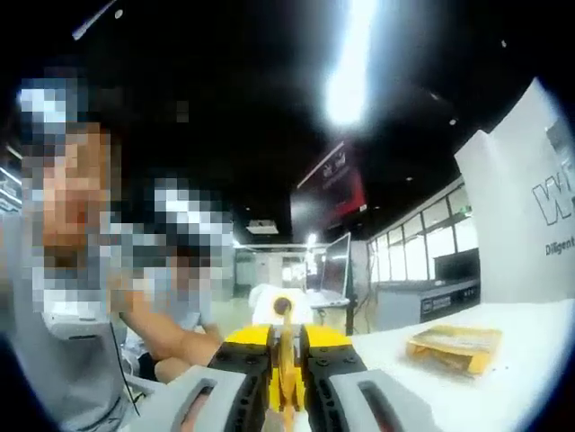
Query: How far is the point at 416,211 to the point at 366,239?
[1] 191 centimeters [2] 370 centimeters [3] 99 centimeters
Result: [1]
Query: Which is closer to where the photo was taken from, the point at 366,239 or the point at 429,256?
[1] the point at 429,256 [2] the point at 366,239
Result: [1]
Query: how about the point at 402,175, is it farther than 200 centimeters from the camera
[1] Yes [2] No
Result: [1]
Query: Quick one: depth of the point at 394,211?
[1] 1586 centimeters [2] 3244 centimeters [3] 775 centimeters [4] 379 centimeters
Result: [4]
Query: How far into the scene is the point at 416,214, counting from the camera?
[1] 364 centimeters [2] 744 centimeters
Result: [1]
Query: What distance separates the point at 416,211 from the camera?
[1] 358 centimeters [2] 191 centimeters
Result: [1]
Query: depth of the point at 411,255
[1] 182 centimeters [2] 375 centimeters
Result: [2]
